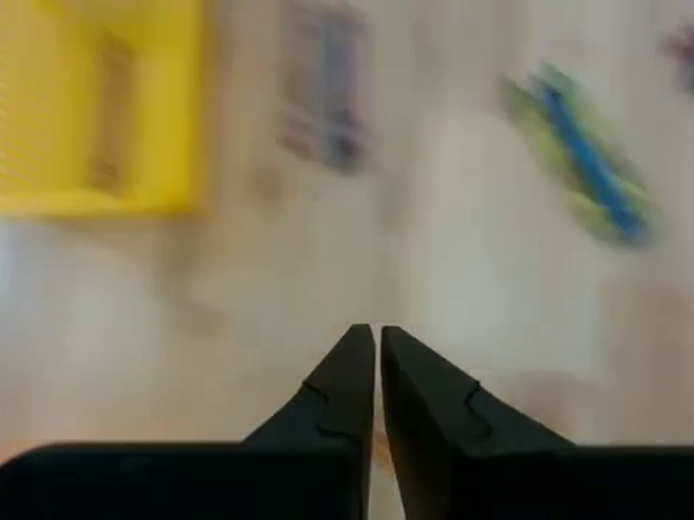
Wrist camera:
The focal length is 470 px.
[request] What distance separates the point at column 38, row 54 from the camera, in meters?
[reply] 0.251 m.
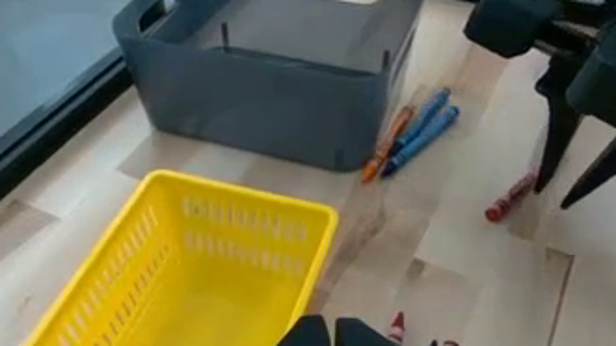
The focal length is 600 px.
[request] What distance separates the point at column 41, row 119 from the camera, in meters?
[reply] 0.439 m.
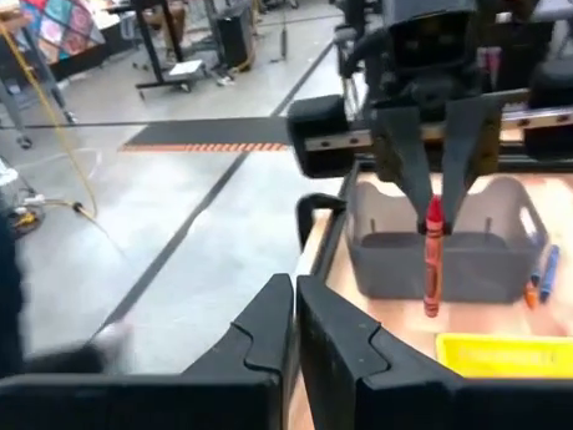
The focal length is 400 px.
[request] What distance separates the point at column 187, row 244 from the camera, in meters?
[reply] 2.038 m.
